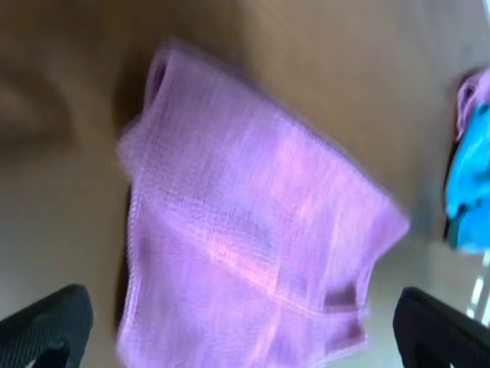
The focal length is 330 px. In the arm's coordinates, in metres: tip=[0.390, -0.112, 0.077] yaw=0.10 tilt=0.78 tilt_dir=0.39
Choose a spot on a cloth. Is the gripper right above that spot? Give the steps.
Cloth: at (264, 225)
Spot straight below the gripper: (112, 221)
Error right in the image ≈ 0.093 m
Error up in the image ≈ -0.022 m
Image right, in the arm's axes = (cos(yaw), sin(yaw)) = (cos(0.10), sin(0.10)) = (0.995, 0.100)
Image up, in the arm's axes = (-sin(yaw), cos(yaw)) = (-0.100, 0.995)
Move = error right × image right + error up × image up = 0.093 × (0.995, 0.100) + (-0.022) × (-0.100, 0.995) = (0.095, -0.013) m
Goal = tip + move = (0.390, -0.112) + (0.095, -0.013) = (0.485, -0.125) m
Length of the move = √(0.095² + (-0.013)²) = 0.096 m
Lined up (within 0.02 m)? 0.096 ≥ 0.02, so no
